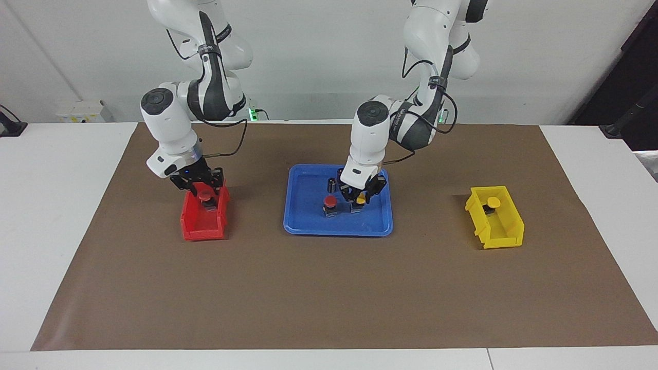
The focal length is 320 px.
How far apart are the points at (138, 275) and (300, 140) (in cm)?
67.6
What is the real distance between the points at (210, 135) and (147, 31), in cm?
80.2
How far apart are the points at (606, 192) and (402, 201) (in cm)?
71.3
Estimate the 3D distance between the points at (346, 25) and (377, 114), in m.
1.083
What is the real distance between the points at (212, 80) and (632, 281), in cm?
126.9
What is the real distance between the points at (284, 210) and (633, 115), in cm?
135.1
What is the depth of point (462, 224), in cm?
99.0
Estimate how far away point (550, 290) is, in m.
0.879
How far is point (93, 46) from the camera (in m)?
1.595
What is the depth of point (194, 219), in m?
0.967
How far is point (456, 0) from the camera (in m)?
0.736
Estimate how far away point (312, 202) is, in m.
1.033
